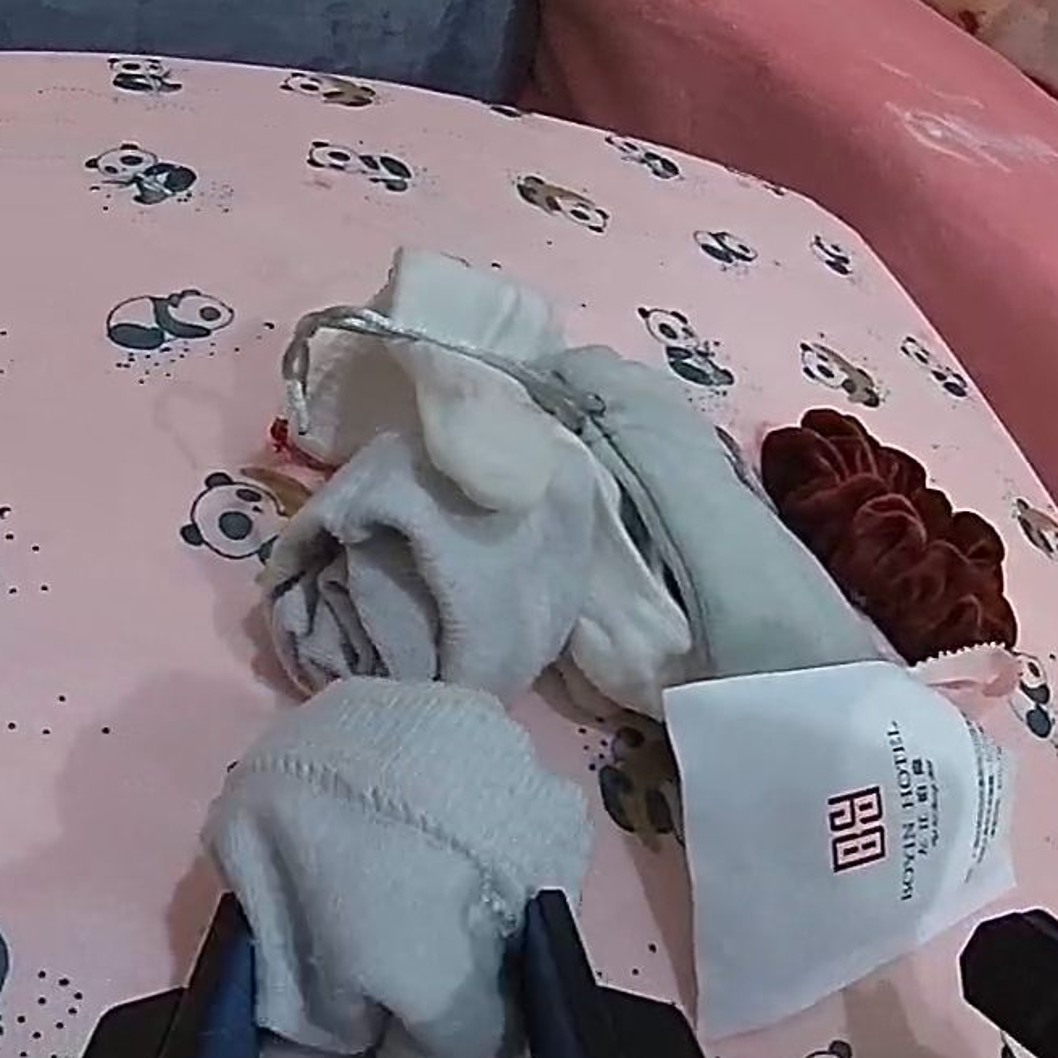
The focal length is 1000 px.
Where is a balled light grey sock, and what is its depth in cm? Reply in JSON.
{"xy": [389, 576], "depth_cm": 15.6}
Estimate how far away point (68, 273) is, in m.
0.230
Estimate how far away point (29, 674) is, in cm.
17.0
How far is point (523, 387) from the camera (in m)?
0.168
